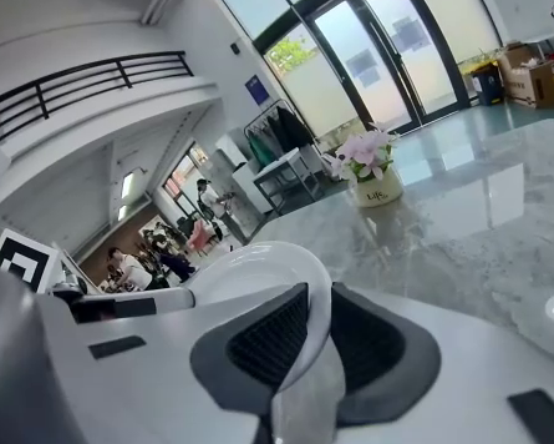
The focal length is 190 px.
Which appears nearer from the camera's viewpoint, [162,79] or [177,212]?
[162,79]

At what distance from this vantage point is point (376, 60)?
184.9 centimetres

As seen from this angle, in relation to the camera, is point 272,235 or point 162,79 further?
point 162,79

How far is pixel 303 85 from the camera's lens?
258.9cm

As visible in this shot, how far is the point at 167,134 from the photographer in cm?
370.6

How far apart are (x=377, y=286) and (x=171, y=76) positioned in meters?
4.019

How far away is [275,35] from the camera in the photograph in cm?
220.7

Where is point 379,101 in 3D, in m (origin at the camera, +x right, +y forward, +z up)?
(1.499, 2.206, 1.830)

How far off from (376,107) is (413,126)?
2.237 feet

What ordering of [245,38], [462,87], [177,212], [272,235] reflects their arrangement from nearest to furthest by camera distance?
1. [272,235]
2. [462,87]
3. [245,38]
4. [177,212]

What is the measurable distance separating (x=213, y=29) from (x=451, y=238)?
4.098m

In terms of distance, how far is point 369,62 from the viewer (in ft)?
6.303

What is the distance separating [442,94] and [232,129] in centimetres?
366.7

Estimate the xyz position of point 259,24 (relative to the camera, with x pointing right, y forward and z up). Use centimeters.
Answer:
(-50.5, 217.2, 319.5)

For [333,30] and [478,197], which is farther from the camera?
[333,30]

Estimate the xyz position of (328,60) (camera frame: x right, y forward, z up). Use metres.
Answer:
(0.659, 2.152, 2.441)

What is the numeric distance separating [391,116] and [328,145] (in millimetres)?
1188

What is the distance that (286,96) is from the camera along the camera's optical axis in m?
2.756

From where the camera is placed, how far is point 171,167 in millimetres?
5049

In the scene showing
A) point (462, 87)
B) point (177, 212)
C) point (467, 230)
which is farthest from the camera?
point (177, 212)

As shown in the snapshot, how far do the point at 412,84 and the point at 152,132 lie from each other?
459.0 centimetres

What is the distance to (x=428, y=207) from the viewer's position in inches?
11.82

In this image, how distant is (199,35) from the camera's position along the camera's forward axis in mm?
2406
